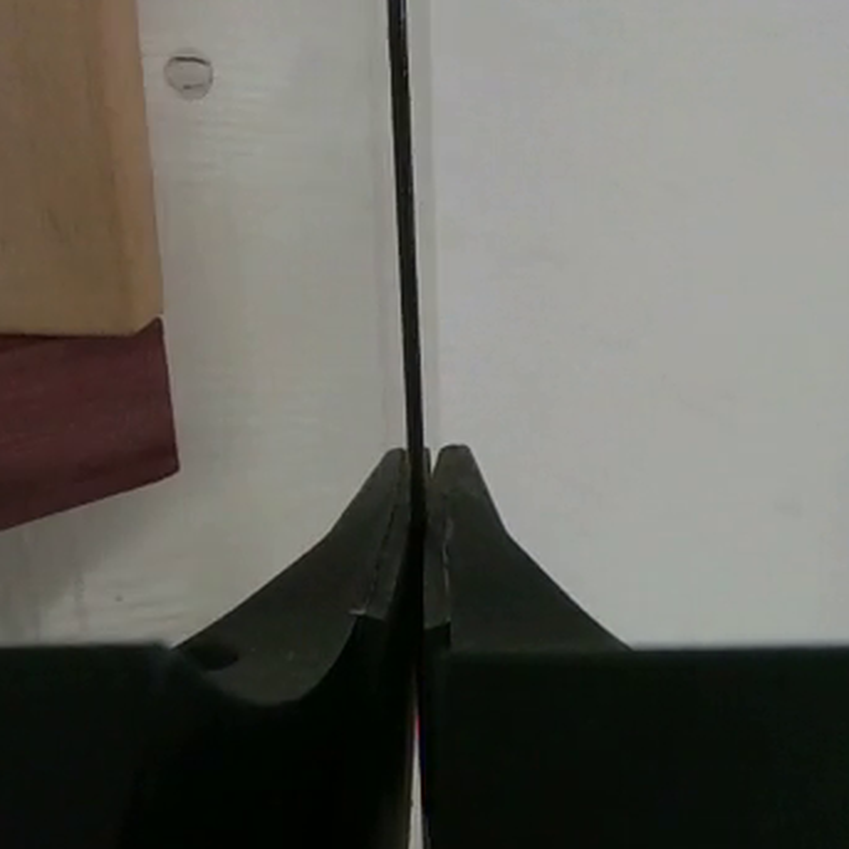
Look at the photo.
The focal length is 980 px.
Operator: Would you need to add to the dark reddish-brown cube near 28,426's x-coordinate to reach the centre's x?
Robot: Yes.
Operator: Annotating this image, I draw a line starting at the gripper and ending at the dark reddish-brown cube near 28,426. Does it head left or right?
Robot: Left.
